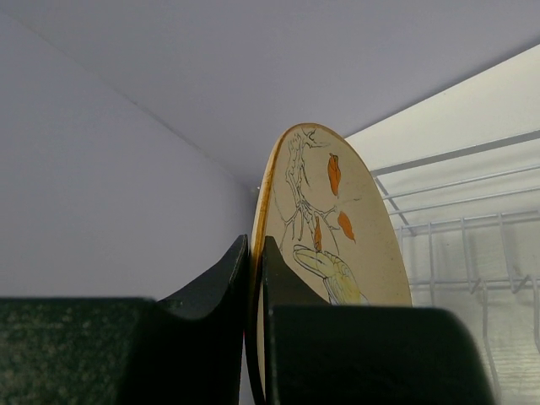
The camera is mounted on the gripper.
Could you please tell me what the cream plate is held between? Two dark gripper fingers
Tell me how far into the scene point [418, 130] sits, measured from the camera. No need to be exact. About 42 centimeters.
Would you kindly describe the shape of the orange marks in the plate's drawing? They are narrow and leaf-like, with pointed ends.
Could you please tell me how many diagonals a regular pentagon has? A regular pentagon has five diagonals.
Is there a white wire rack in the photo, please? Yes, there is.
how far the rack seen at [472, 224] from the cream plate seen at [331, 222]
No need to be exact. About 20 centimeters.
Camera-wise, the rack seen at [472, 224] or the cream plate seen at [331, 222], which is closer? The cream plate.
